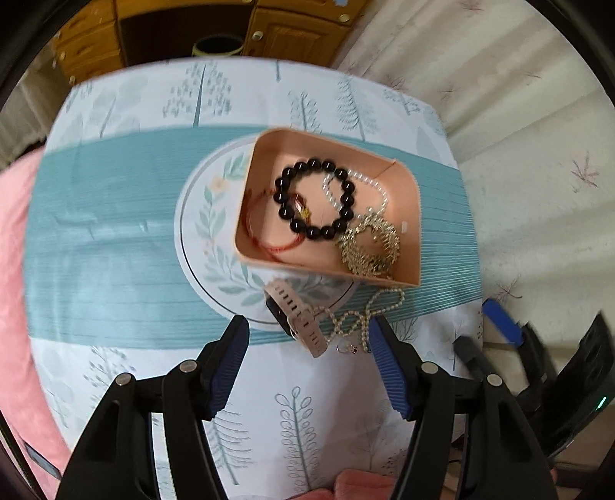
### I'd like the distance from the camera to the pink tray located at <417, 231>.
22.5 centimetres.

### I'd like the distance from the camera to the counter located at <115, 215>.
17.5 centimetres.

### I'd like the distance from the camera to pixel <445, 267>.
29.7 centimetres.

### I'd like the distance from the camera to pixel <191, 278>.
19.6 centimetres.

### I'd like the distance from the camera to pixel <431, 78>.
37.0 centimetres.

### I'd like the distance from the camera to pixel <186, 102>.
20.7 centimetres.

